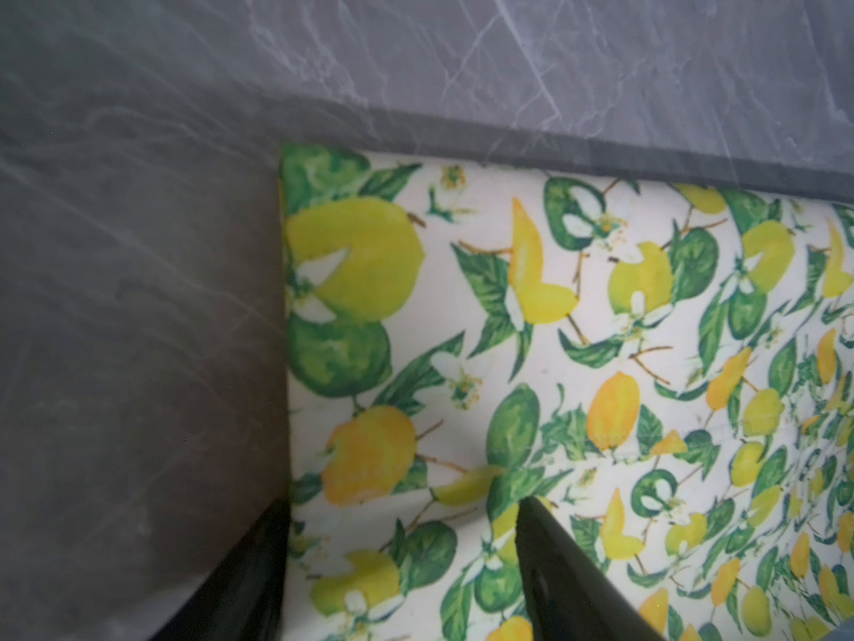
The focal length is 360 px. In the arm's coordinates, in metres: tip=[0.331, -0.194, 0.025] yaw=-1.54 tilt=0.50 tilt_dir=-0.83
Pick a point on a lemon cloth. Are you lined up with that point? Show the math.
Lemon cloth: at (637, 352)
Spot straight below the gripper: (403, 521)
Gap right in the picture: about 0.073 m
Gap up in the picture: about 0.037 m
Picture right, in the arm's axes = (cos(yaw), sin(yaw)) = (cos(-1.54), sin(-1.54)) = (0.031, -1.000)
Picture up, in the arm's axes = (-sin(yaw), cos(yaw)) = (1.000, 0.031)
Move = gap right * picture right + gap up * picture up = 0.073 * (0.031, -1.000) + 0.037 * (1.000, 0.031) = (0.039, -0.072) m
Target = tip + move = (0.331, -0.194) + (0.039, -0.072) = (0.370, -0.266) m
Length of the move = sqrt(0.039^2 + (-0.072)^2) = 0.082 m
Lined up (within 0.02 m)? 0.082 >= 0.02, so no
